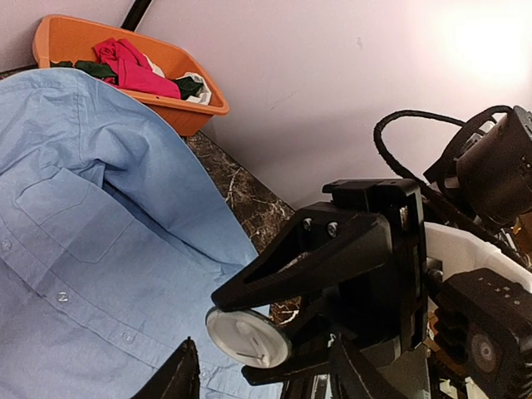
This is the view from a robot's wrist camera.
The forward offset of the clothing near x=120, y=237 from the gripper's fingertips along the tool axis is 0.207 meters.
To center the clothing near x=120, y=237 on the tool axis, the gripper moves 0.171 meters left and 0.081 meters down.
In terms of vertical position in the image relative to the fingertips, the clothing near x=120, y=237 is further up.
